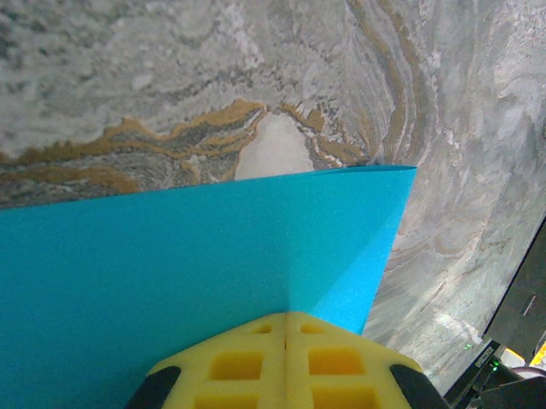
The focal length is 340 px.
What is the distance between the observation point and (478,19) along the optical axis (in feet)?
0.315

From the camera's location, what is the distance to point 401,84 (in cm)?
8.5

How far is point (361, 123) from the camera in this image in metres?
0.081

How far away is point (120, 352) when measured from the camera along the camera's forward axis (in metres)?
0.061

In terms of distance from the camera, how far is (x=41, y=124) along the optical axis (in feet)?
0.134

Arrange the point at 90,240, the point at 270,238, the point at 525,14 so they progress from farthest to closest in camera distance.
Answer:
the point at 525,14, the point at 270,238, the point at 90,240

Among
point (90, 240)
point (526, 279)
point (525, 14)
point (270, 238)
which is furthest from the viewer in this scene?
point (526, 279)

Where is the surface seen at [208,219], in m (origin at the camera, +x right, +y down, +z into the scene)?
(-0.012, 0.003, 0.061)

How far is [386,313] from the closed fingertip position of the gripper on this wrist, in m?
0.069

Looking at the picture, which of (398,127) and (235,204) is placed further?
(398,127)

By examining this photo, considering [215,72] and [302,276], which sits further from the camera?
[302,276]

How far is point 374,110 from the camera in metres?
0.082

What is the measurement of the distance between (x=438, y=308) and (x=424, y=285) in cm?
4.7

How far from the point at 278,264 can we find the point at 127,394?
0.132 ft

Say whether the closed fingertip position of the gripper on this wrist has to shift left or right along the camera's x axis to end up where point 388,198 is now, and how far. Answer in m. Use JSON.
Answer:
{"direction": "right", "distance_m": 0.031}

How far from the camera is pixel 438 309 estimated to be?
19.5cm

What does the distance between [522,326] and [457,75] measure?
1.066 feet

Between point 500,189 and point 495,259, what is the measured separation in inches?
3.45

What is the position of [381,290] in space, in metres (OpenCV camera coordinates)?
(0.041, 0.033, 0.129)

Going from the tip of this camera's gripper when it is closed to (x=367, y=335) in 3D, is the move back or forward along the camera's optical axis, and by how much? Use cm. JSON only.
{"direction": "forward", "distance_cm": 4.5}

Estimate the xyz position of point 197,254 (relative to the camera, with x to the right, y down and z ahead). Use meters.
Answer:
(-0.015, 0.009, 0.062)

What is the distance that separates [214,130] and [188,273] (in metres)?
0.027

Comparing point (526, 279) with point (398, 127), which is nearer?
point (398, 127)

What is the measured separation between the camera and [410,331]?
0.176m

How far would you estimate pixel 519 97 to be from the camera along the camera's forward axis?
0.467ft

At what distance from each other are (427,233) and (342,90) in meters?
0.088

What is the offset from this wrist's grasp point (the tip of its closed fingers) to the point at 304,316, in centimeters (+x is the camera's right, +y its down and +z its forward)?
(0.6, -0.6, -0.6)
